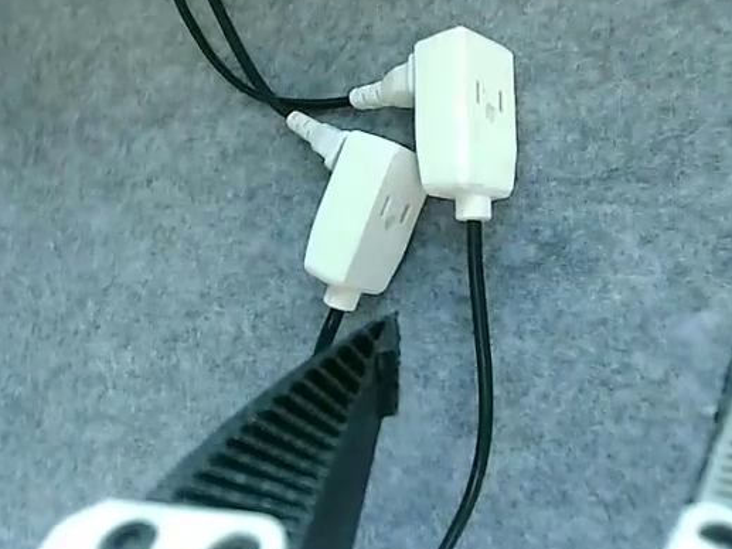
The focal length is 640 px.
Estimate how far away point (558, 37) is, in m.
0.214
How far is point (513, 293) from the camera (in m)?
0.208
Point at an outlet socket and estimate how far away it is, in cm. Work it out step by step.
Location: (366, 210)
Opposite edges: (333, 305), (394, 142)
Apparent size = √((394 - 333)² + (305 - 142)²) = 174 px
Real size ≈ 5.4 cm
Distance from the camera = focal length · real size / apparent size = 640 · 5.4 / 174 = 19.9 cm
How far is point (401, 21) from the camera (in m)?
0.240
